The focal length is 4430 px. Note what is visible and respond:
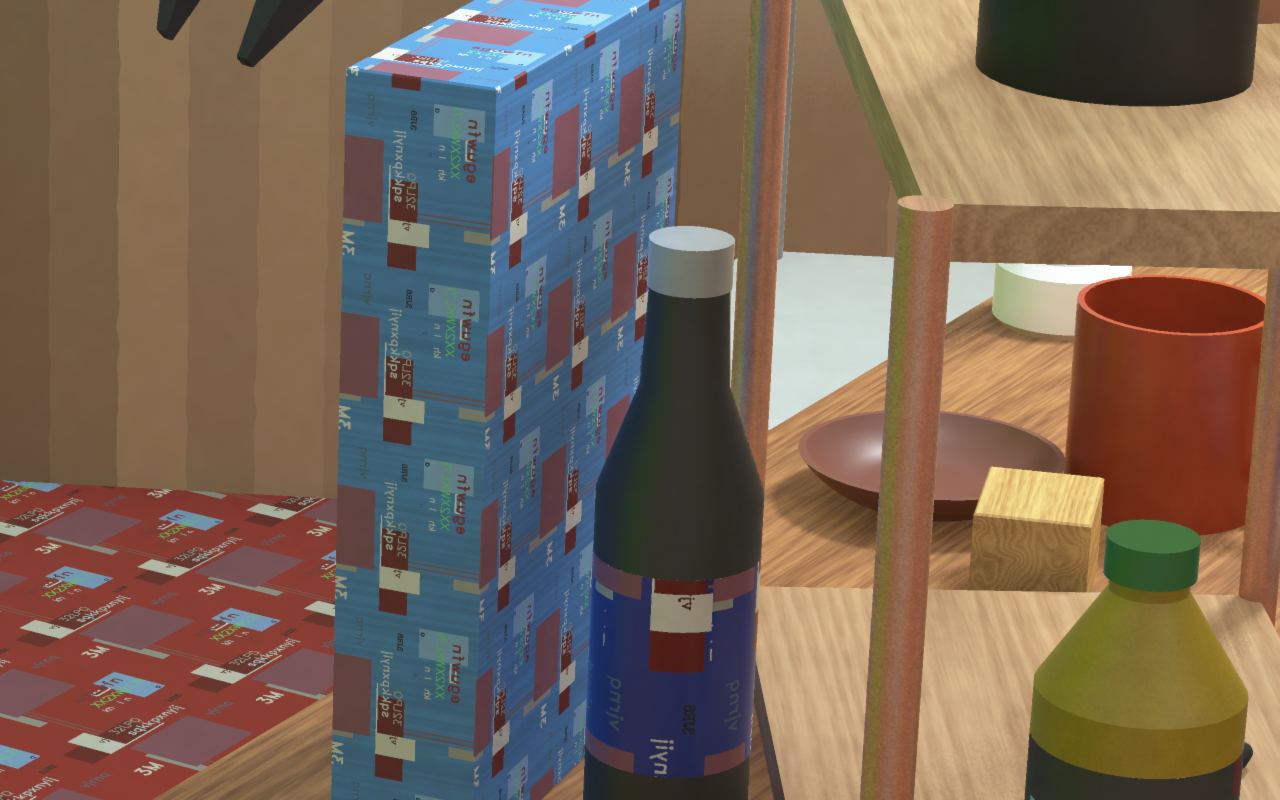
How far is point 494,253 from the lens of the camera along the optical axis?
4.973ft

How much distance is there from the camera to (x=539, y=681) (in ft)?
5.330

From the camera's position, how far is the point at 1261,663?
5.773ft

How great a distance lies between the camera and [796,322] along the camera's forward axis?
3351mm

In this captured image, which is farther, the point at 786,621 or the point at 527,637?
the point at 786,621

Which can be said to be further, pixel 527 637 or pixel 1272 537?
pixel 1272 537

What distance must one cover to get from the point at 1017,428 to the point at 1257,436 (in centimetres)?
21.6

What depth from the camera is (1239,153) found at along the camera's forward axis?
4.332 feet

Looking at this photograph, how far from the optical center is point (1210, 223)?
126.3cm

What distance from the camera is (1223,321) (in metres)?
1.988

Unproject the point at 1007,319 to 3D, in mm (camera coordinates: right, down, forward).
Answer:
(183, -40, 2206)

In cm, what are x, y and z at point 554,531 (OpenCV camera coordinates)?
(-3.1, 4.8, 161.5)

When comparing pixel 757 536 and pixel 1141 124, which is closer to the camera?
pixel 1141 124

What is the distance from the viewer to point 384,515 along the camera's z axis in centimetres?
155.8

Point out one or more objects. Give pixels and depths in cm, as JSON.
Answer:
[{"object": "bottle", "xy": [676, 552], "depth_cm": 154.6}]

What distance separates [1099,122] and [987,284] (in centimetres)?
212.0

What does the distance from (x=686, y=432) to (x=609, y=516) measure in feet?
0.138

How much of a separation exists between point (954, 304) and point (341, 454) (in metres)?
1.888
